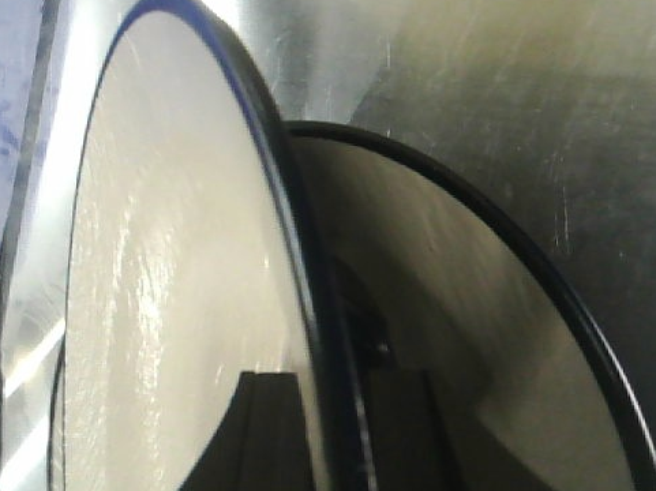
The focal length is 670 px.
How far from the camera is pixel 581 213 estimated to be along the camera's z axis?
19.3cm

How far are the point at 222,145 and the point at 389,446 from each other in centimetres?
8.4

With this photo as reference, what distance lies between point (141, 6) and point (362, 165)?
0.214 feet

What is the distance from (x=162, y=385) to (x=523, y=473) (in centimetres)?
15.7

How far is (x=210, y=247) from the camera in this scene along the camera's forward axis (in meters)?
0.189

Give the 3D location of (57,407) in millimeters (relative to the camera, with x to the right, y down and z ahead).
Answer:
(-99, 59, 251)

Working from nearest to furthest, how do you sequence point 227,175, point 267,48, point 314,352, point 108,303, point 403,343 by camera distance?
1. point 314,352
2. point 227,175
3. point 403,343
4. point 108,303
5. point 267,48

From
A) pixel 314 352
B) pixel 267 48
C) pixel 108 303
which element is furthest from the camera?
pixel 267 48

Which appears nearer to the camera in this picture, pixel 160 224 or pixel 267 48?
pixel 160 224

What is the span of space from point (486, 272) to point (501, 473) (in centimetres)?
8.4

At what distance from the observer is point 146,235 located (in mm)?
217

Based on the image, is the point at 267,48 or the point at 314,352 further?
the point at 267,48

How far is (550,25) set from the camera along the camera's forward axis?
0.204m

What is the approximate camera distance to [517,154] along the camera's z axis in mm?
207

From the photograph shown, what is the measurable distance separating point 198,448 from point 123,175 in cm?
8.8

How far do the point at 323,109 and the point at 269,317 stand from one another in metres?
0.121

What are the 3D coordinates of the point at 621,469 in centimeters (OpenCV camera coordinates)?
(5.6, 4.3, 12.9)

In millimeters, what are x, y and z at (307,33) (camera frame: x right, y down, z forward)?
(-8, -82, 262)

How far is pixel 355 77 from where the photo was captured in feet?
0.816

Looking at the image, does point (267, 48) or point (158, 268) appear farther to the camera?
point (267, 48)

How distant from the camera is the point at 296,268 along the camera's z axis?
9.9 cm

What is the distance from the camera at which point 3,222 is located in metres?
0.448

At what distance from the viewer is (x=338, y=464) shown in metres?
0.085
